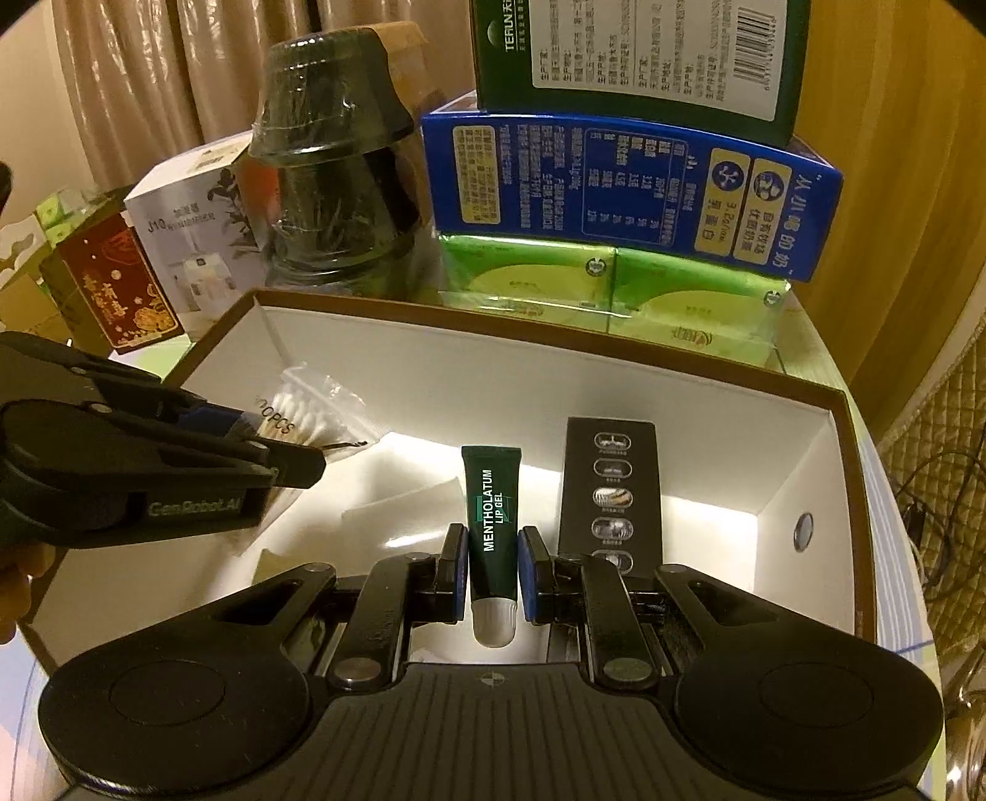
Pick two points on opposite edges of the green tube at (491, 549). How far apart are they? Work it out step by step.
Real size ≈ 6.1 cm
Endpoints: (491, 446), (491, 647)
Size in the image = 647 − 446 = 201 px
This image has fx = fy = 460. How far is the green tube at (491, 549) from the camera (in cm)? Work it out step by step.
Distance = focal length × real size / size in the image = 460 × 6.1 / 201 = 14.0 cm
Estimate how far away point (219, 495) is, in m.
0.107
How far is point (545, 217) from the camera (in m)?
0.289
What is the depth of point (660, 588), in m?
0.081
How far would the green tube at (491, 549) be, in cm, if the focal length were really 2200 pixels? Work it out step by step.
Distance = focal length × real size / size in the image = 2200 × 6.1 / 201 = 66.8 cm
